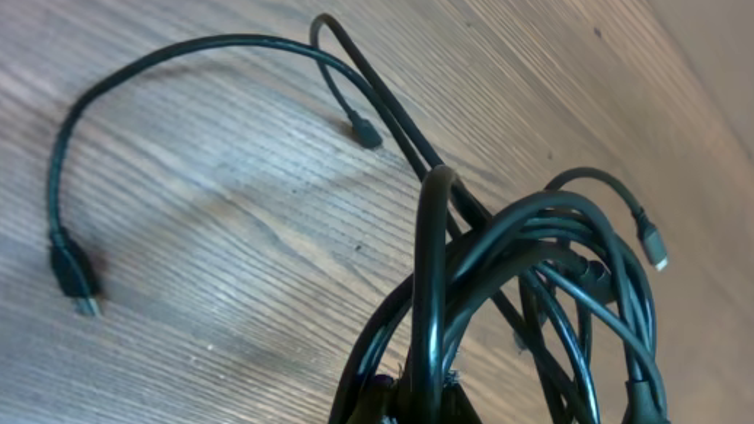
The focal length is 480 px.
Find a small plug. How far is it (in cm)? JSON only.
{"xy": [70, 264], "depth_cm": 23.6}
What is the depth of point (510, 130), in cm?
38.6
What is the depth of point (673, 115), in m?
0.504
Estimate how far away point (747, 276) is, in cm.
61.4
